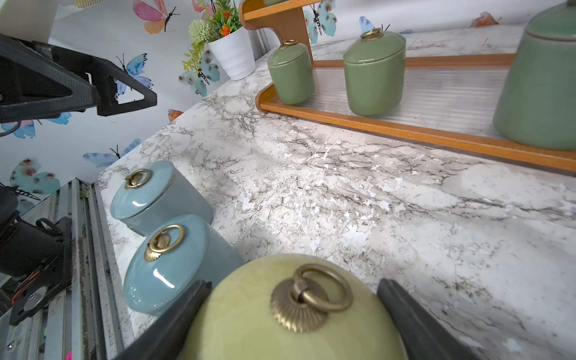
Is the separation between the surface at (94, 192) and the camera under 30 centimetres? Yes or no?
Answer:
no
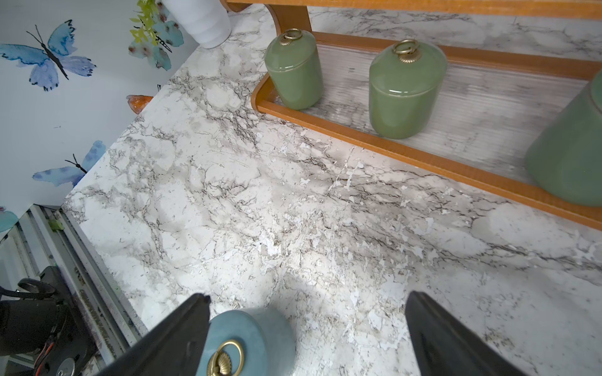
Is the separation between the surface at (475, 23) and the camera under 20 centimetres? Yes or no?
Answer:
no
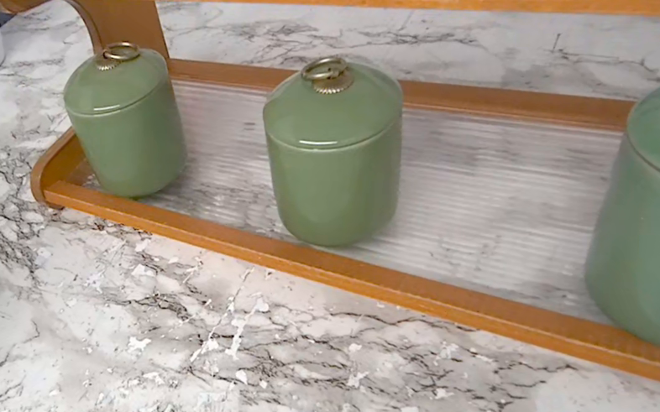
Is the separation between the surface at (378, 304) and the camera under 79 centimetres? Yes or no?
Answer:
yes
